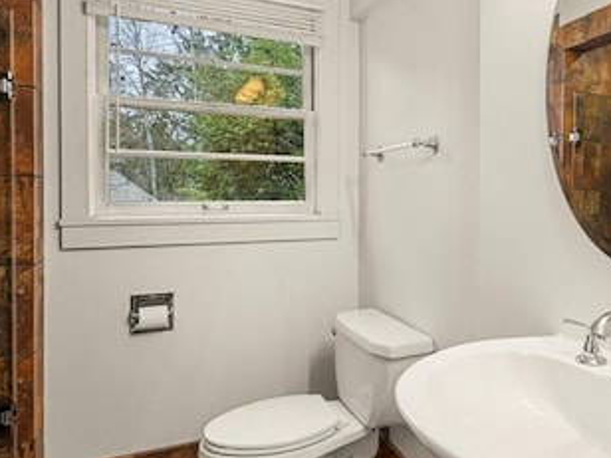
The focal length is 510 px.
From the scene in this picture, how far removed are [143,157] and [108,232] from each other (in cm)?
33

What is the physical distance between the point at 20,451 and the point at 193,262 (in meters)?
0.83

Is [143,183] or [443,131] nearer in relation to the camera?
[443,131]

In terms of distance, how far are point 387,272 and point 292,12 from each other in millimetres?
1226

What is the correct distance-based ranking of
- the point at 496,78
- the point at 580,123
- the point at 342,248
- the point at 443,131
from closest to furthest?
1. the point at 580,123
2. the point at 496,78
3. the point at 443,131
4. the point at 342,248

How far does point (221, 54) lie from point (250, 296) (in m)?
1.05

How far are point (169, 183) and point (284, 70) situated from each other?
0.71 metres

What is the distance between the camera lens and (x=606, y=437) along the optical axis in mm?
885

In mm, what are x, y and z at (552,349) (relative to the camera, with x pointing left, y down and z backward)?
(-539, 263, -1038)

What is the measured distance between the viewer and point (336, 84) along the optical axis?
7.66ft

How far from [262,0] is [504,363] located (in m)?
1.84

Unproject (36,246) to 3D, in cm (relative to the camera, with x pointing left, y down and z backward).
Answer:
(90, 5, -198)

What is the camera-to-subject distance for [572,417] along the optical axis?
37.7 inches

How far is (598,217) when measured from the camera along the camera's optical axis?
1.00 meters

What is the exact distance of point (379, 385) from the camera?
1756 mm

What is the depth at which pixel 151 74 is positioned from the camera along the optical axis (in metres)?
2.20

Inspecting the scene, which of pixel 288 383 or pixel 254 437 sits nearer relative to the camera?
pixel 254 437

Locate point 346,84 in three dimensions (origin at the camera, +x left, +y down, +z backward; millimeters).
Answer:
(-205, -680, -2345)

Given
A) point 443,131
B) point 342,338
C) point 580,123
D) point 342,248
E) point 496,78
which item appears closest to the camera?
point 580,123

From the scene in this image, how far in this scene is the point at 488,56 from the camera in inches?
52.0

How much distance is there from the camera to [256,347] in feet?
7.55

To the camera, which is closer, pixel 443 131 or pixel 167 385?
pixel 443 131

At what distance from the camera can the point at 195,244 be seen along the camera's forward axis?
2.21 m
